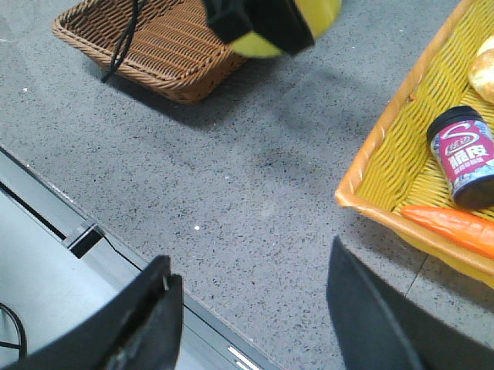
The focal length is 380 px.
Q: Tell me how much farther the gripper must advance to line up with the can at pixel [460, 140].
A: 211 mm
Q: In gripper terms, how much left/right and up/down until the tool tip points at the croissant at pixel [481, 76]?
A: right: 232 mm, then up: 30 mm
Q: How far is it, along the gripper's heading, from the fingertips to the carrot at pixel [465, 229]?
A: 157 mm
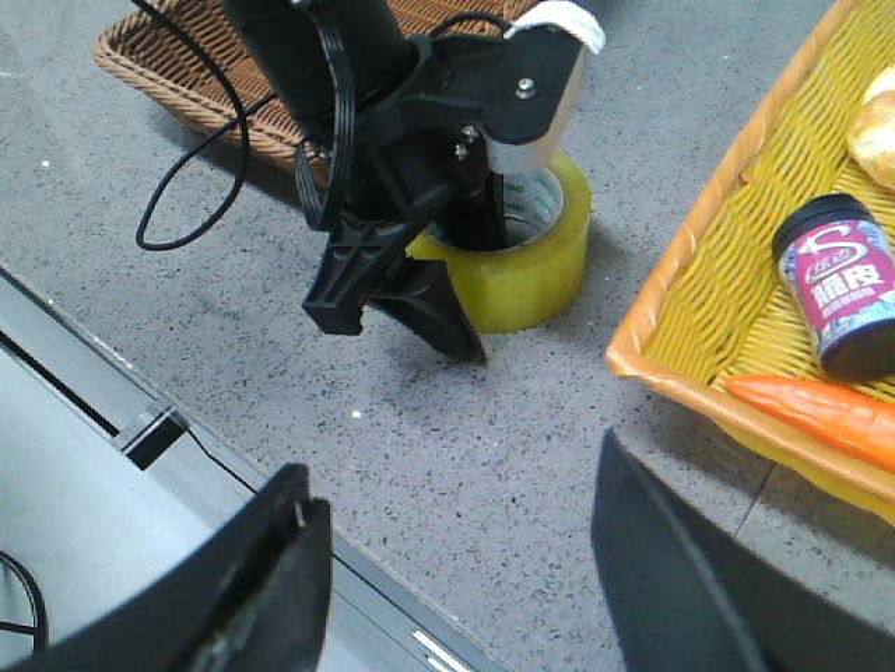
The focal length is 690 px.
Q: Tell me how much farther the gripper must advance to line up with the can at pixel [831, 248].
A: 215 mm
Q: How far is it, along the gripper's heading, from the fingertips to the carrot at pixel [856, 423]?
A: 154 mm
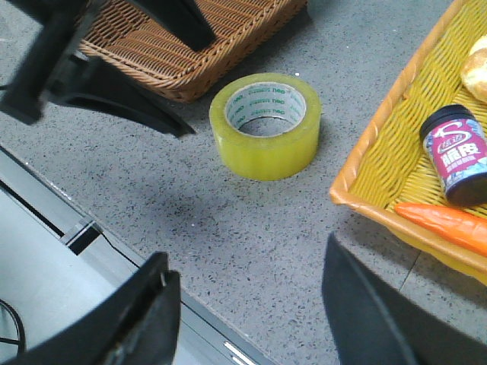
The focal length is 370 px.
Q: Tell me how much farther the gripper must advance to line up with the carrot at pixel [462, 228].
A: 155 mm
